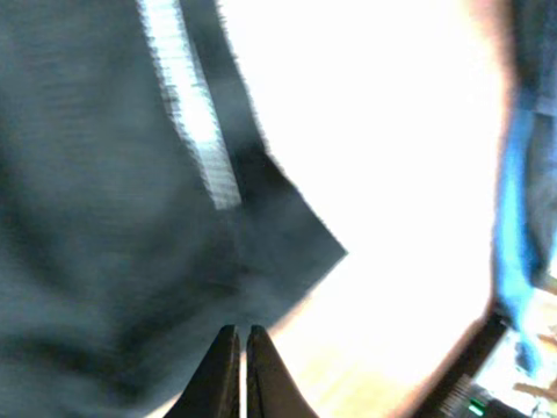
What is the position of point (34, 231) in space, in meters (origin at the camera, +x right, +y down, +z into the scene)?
(-0.081, 0.007, 0.118)

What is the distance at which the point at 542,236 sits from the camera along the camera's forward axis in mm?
379

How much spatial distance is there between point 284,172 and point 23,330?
12.3 centimetres

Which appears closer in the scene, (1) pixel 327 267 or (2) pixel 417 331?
(1) pixel 327 267

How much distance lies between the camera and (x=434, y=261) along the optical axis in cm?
29.3

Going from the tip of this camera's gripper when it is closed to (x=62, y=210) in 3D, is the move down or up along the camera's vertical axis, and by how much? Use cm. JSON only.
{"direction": "up", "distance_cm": 3.3}

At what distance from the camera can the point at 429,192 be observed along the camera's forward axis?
26.8 cm

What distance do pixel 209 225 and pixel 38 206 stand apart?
0.065m

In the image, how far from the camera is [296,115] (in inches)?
7.10

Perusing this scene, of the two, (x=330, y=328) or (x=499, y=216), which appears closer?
(x=330, y=328)

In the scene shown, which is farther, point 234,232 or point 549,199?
point 549,199

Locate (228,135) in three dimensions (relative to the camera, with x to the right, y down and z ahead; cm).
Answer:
(-2.1, -3.1, 15.7)

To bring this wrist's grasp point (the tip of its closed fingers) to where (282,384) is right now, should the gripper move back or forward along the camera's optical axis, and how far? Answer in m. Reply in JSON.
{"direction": "back", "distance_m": 0.031}

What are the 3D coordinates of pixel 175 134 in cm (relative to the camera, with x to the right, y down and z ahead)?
(-3.9, -2.9, 14.1)

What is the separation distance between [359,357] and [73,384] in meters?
0.182

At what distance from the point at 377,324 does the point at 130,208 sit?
0.194m

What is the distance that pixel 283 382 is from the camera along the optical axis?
6.5 cm

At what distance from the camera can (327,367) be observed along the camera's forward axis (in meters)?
0.239

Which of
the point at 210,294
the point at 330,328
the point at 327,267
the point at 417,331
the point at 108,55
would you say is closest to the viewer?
the point at 108,55

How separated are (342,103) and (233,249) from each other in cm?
9.4

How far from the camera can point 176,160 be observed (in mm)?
143

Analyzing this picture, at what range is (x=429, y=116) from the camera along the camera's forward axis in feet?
0.817

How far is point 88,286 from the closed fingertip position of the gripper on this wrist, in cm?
7.1

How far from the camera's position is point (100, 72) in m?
0.121

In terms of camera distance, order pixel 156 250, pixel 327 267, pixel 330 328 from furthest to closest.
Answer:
pixel 330 328 > pixel 327 267 > pixel 156 250

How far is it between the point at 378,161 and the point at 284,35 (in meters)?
0.095

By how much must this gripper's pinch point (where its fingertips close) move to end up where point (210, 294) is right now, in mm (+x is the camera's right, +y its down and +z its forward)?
(-21, 4, 71)
